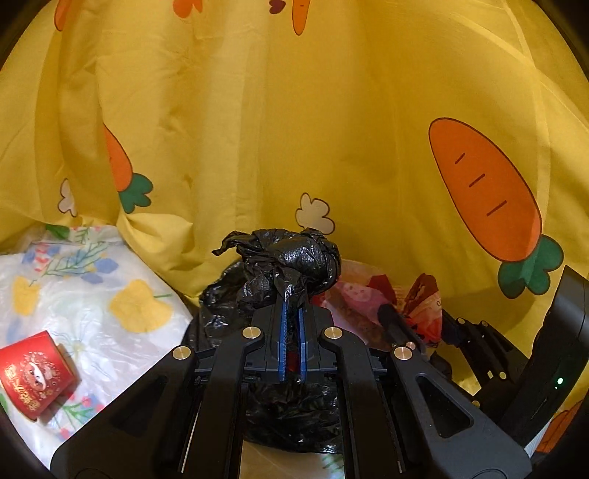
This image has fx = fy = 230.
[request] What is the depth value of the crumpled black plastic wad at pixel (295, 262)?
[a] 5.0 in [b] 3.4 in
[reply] a
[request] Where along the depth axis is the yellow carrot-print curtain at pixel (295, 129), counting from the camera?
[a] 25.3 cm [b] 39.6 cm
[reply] a
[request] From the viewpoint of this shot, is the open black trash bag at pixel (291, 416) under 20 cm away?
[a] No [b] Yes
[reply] b
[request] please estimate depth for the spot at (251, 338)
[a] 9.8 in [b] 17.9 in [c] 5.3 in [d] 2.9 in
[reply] d
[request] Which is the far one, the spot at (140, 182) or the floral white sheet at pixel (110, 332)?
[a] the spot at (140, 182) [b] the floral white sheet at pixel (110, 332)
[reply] a
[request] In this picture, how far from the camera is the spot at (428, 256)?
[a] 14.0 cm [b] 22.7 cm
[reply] b
